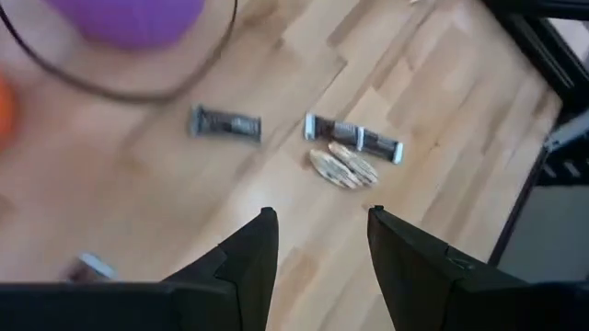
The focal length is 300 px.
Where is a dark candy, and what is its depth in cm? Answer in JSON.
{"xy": [225, 124], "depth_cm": 33.3}
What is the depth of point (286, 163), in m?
0.362
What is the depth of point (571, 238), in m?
0.543
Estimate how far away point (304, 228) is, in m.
0.362
